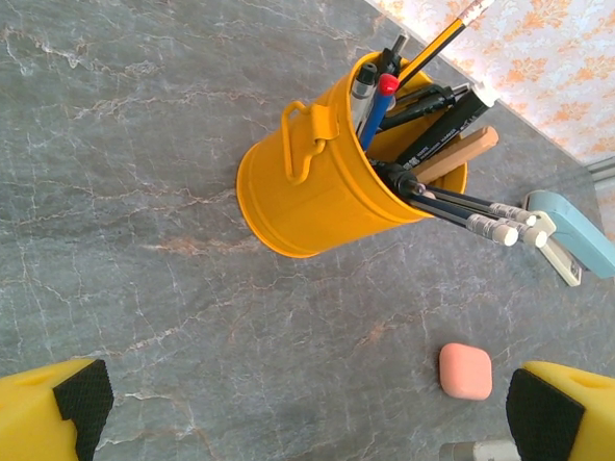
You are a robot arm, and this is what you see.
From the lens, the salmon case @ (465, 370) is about 13.6 in away.
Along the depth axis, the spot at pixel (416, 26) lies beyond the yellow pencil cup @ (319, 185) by 11.3 in.
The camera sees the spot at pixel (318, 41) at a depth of 14.5 in.
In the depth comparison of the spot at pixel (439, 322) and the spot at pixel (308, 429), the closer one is the spot at pixel (308, 429).
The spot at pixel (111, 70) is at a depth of 9.6 in.
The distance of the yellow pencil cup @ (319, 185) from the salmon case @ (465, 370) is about 9.2 in.
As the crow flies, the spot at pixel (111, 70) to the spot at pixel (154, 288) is 5.3 in.
